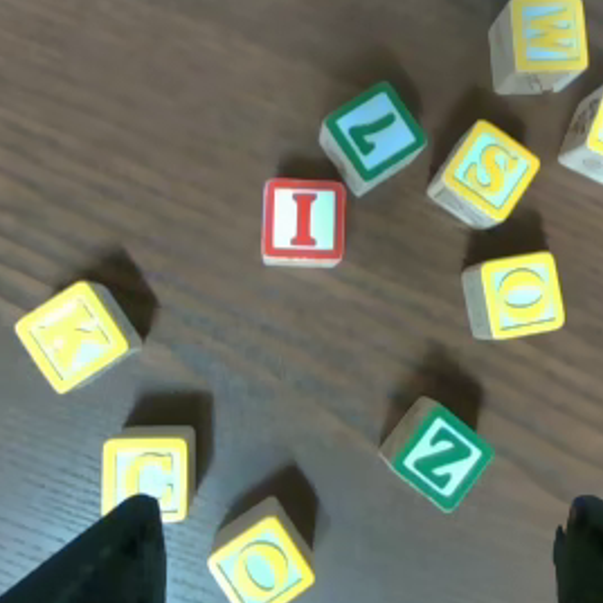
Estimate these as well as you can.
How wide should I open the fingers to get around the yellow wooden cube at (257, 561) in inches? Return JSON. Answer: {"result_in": 1.3}
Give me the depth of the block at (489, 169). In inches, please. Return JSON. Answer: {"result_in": 11.1}
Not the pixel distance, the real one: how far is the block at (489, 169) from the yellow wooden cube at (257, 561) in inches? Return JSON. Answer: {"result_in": 6.7}
